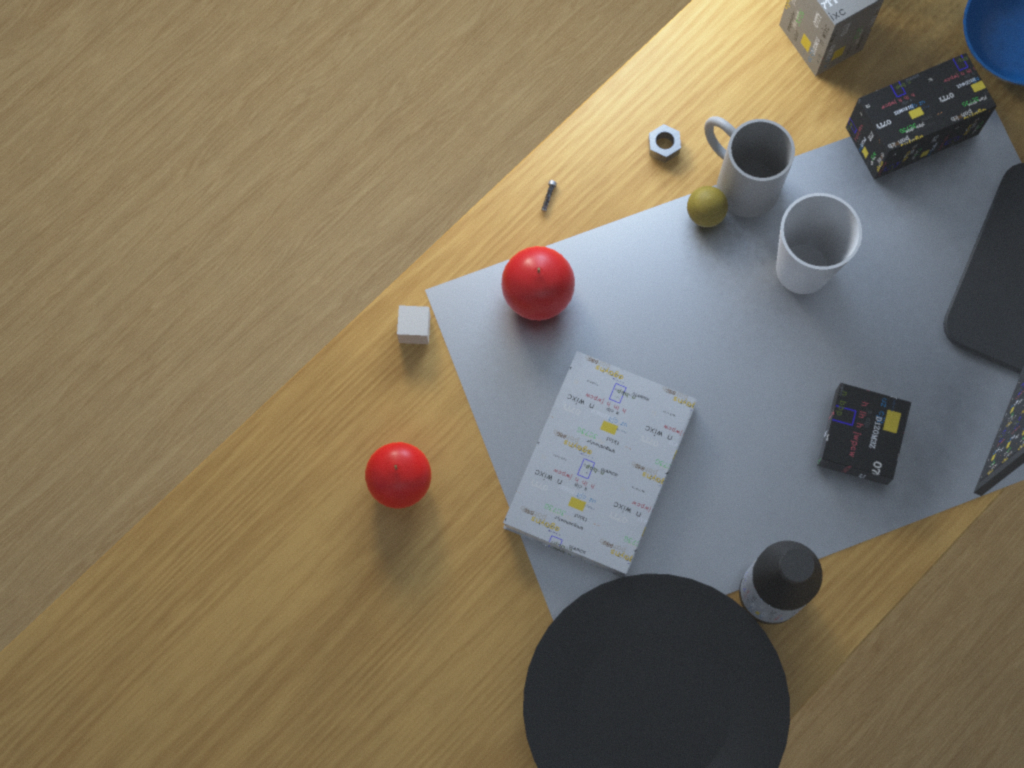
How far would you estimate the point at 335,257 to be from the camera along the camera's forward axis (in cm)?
260.7

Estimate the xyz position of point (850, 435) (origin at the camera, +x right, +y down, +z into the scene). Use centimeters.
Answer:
(33.7, 5.1, 170.7)

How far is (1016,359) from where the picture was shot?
5.738 ft

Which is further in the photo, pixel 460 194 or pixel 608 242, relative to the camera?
pixel 460 194

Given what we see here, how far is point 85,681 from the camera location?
65.90 inches

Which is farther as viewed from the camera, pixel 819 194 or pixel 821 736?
pixel 821 736

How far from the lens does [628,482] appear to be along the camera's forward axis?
1697 millimetres

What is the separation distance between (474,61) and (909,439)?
1202 mm

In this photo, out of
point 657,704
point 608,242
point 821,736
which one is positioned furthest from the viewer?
point 821,736

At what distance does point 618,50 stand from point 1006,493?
0.90 m

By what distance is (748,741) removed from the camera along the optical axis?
164.7 centimetres

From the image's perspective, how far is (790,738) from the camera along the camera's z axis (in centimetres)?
241.5

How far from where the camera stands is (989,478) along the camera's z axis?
1.59 meters

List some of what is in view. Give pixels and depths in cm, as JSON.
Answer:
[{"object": "block", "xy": [413, 324], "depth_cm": 173.9}, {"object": "cup", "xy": [816, 241], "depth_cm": 177.5}]

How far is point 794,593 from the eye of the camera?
1560mm

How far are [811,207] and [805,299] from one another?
0.11m

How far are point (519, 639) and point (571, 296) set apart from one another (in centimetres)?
34.7

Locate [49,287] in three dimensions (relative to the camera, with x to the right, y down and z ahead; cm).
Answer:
(-70.0, -14.6, 259.5)
